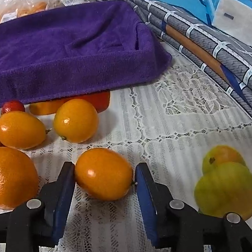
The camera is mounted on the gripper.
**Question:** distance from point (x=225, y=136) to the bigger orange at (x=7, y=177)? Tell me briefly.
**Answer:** Around 16.5 centimeters, point to point.

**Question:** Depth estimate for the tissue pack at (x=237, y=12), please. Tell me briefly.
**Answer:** 19.9 centimeters, roughly.

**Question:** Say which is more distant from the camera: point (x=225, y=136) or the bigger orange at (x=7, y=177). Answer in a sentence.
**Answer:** Point (x=225, y=136) is further away.

